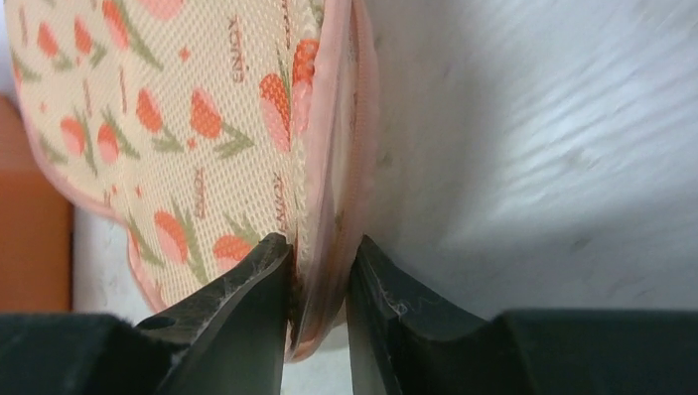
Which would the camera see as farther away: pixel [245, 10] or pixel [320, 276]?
pixel [245, 10]
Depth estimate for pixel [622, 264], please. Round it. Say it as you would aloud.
ten centimetres
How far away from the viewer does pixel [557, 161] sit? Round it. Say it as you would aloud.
eleven centimetres
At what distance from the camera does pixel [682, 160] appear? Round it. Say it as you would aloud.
nine centimetres
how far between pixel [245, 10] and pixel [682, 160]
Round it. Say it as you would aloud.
thirteen centimetres
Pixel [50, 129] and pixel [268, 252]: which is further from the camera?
pixel [50, 129]
